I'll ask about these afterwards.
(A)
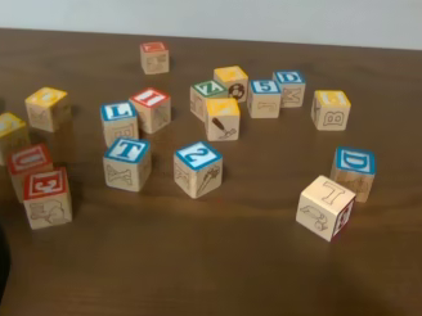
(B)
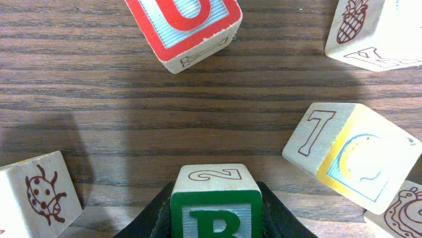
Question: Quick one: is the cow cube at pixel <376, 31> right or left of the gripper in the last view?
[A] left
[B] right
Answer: [B]

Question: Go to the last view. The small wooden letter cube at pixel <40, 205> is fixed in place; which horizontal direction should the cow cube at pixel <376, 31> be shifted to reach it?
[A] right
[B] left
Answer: [B]

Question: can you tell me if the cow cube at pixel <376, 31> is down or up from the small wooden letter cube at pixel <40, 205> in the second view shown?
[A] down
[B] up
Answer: [B]

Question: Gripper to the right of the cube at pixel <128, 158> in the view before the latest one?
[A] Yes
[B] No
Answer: [A]

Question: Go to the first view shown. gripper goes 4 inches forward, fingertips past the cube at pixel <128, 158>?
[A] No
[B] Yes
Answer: [A]

